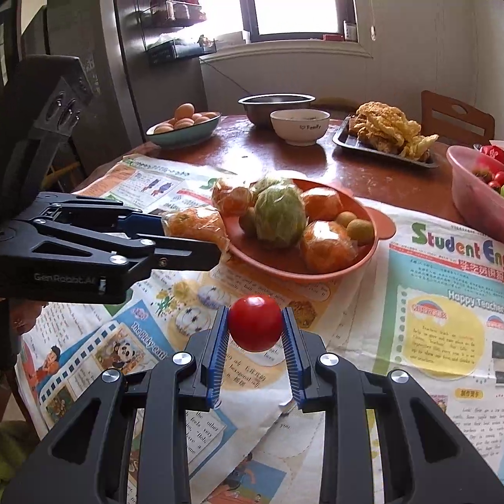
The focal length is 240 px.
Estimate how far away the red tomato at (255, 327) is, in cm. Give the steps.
Physical span ≈ 2.8 cm
Opposite edges: (252, 295), (258, 351)
Apparent span = sqrt((258 - 252)^2 + (351 - 295)^2) = 56 px
Depth = focal length * physical span / apparent span = 240 * 2.8 / 56 = 12.0 cm
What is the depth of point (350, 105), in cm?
95.6
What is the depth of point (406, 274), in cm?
18.1
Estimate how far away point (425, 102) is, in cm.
66.2
